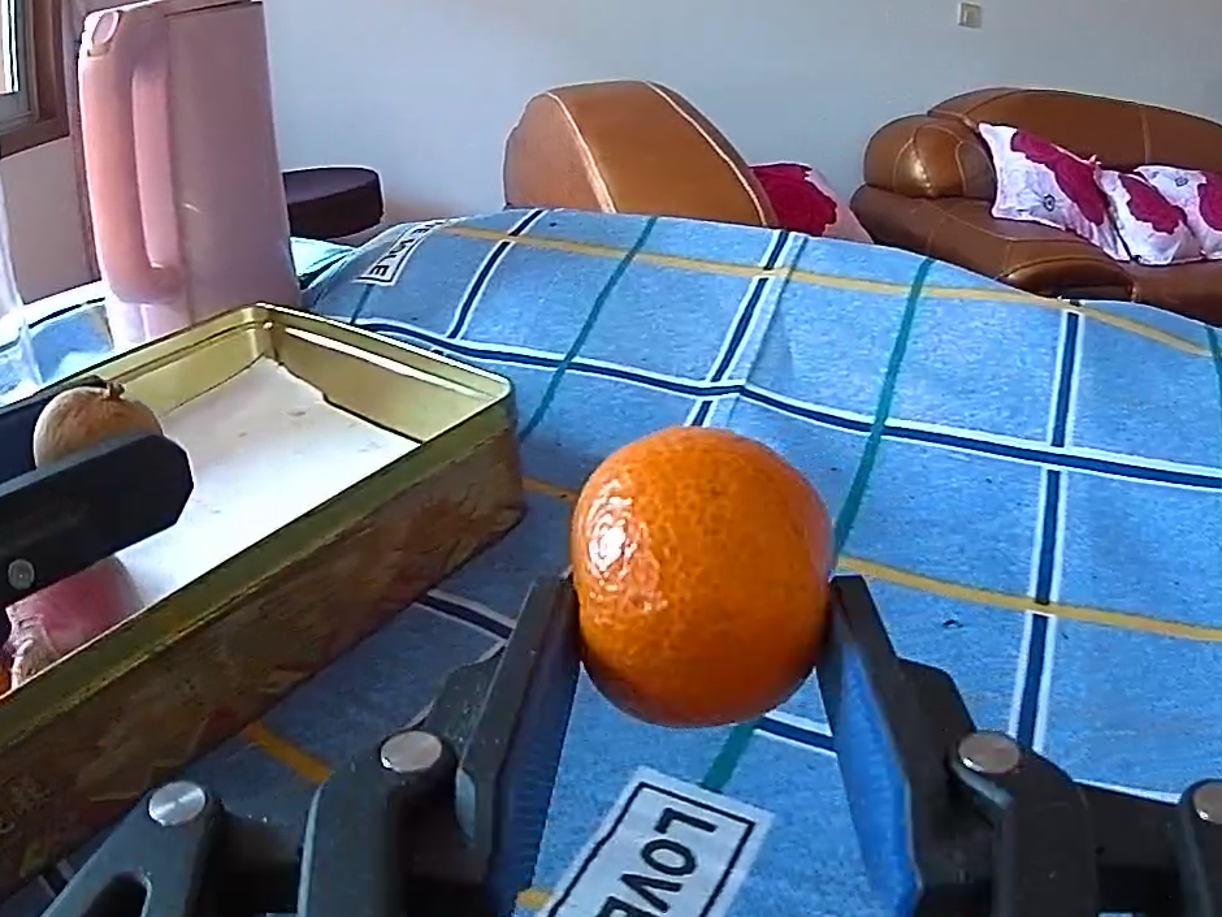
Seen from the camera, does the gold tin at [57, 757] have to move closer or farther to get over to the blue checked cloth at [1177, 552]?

farther

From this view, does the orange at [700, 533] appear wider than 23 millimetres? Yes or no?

yes

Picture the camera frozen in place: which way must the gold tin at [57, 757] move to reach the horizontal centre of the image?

right

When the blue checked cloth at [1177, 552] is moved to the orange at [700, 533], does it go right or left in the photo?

left

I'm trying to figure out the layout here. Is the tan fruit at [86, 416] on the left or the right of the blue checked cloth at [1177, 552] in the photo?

left

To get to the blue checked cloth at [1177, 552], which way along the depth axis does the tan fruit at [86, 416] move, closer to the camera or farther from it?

farther

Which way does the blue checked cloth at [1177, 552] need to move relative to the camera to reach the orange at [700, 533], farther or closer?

closer

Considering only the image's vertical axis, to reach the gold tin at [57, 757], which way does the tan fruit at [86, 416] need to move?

down

